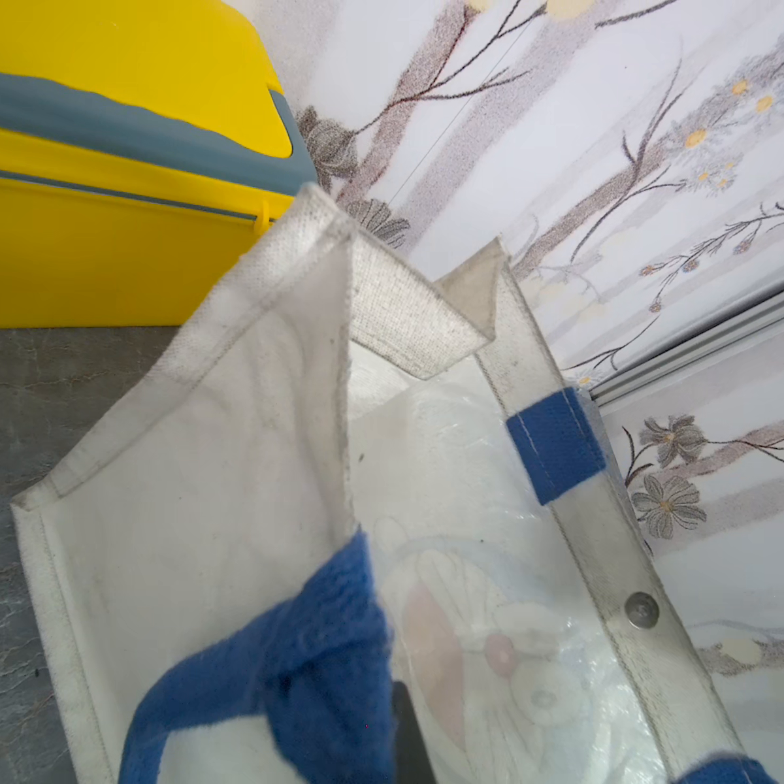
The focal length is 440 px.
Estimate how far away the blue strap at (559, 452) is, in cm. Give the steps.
True size ≈ 4.3 cm
Edge pixels: (537, 402), (575, 485)
Apparent size = √((575 − 537)² + (485 − 402)²) = 91 px
Depth = focal length × true size / apparent size = 440 × 4.3 / 91 = 20.8 cm
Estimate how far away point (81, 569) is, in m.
0.191
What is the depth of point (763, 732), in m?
0.609
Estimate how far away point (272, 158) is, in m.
0.239
